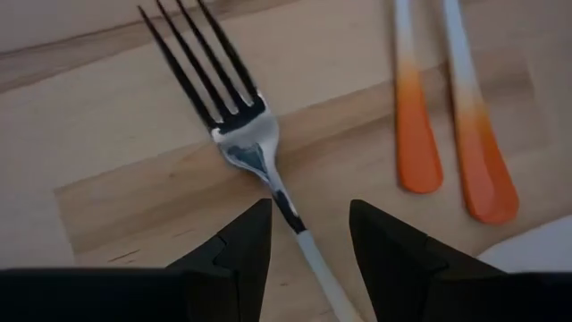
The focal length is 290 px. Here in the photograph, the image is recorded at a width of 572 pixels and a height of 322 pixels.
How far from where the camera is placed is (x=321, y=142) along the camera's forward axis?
12.1cm

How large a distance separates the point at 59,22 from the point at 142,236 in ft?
0.300

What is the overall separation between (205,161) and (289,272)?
0.058 m

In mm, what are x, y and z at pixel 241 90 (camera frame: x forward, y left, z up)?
(118, 19, 30)

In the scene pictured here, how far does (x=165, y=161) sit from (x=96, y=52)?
52 millimetres

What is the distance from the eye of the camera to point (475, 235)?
12.4 cm

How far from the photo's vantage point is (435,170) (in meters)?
0.122

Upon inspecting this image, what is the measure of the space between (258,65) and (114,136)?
0.065m

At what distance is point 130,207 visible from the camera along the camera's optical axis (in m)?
0.117

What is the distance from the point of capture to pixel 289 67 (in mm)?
119

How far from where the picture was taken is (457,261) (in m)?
0.061

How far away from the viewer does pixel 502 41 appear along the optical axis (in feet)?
0.408

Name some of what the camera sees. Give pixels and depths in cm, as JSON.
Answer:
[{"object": "orange-handled fork", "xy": [259, 161], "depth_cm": 11.8}]

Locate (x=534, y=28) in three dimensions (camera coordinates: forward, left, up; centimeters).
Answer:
(12.5, -10.7, 5.9)

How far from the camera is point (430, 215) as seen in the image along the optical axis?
12.3cm
